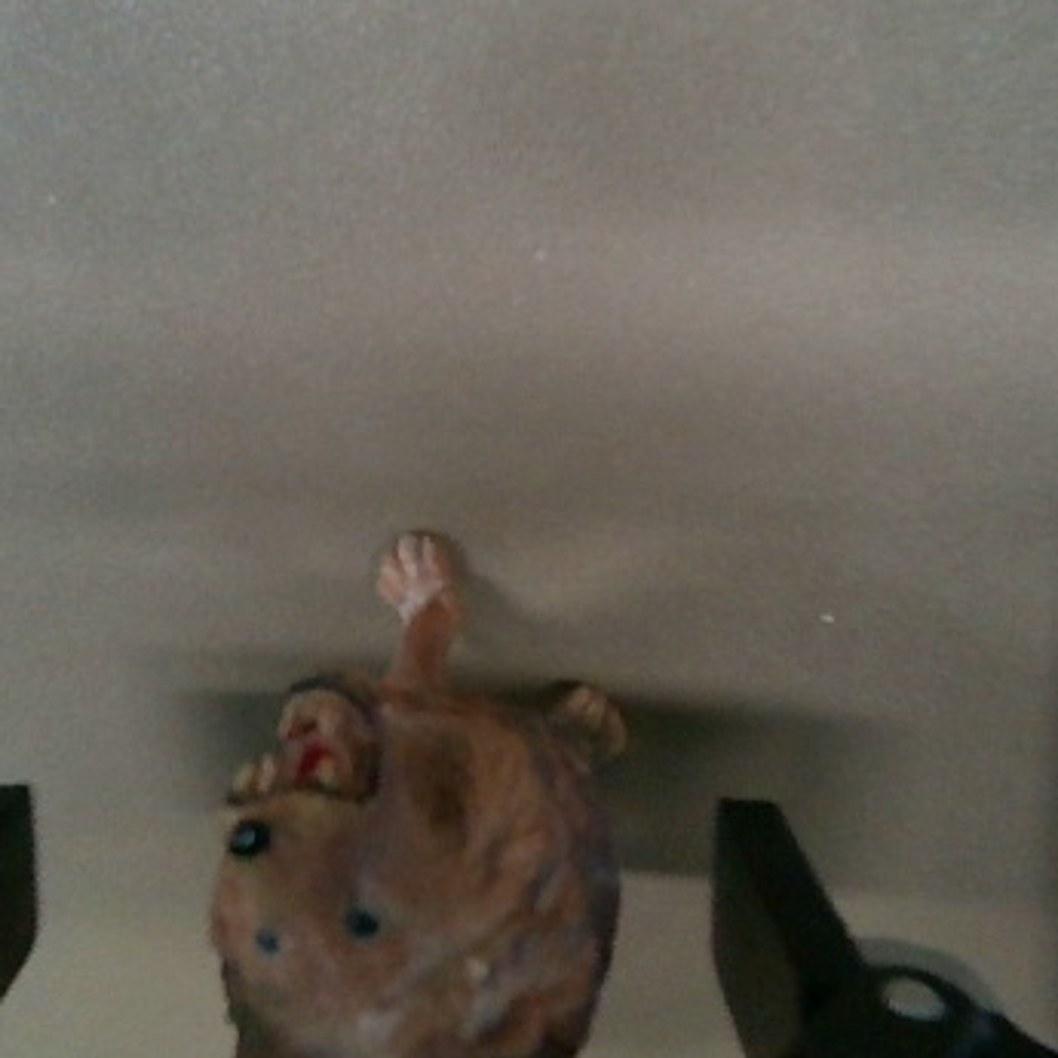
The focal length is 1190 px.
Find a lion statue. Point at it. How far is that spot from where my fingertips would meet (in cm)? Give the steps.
Where the fingertips would meet: at (376, 870), depth ≈ 16.4 cm
Lion statue: at (418, 915), depth ≈ 10.7 cm
Ahead = object depth − fingertip depth = 10.7 − 16.4 = -5.7 cm
Right of the fingertips ≈ 0.7 cm
Down from the fingertips ≈ -1.8 cm
Total distance = √(ahead² + right² + down²) = √((-5.7)² + 0.7² + (-1.8)²) = 6.0 cm
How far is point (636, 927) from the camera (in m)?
0.160
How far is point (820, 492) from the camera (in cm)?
13.3
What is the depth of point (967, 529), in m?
0.131
